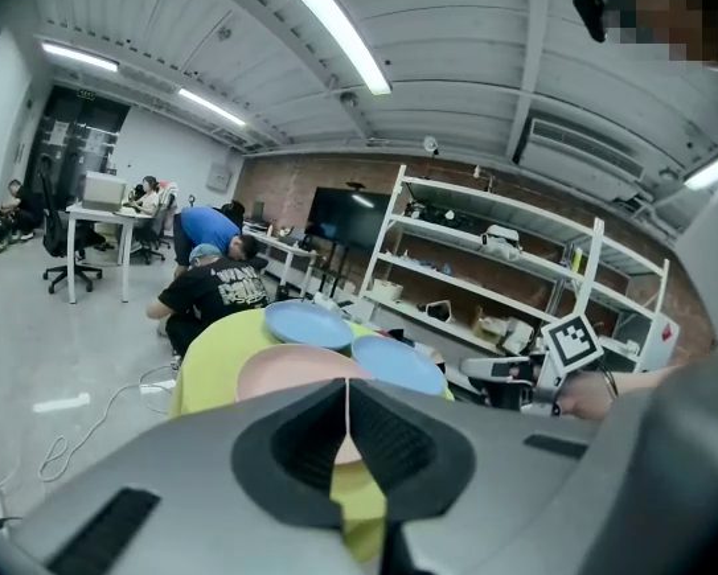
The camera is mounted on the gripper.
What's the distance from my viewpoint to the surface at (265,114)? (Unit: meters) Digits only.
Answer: 2.64
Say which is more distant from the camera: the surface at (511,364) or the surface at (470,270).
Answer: surface at (470,270)
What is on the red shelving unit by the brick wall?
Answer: The shelving is white, not red; it holds assorted equipment.
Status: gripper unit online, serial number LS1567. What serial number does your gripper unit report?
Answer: My gripper unit reports serial number LS1567.
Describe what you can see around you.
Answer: I'm in a workshop or office-like room, with colored plates on a yellow-green covered surface in front of me. Several people are around, including two bending or crouching nearby and others farther back. There are white shelves with equipment, a large dark screen, desks and a brick wall.
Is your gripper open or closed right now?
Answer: My gripper is closed, with its jaw tips touching.
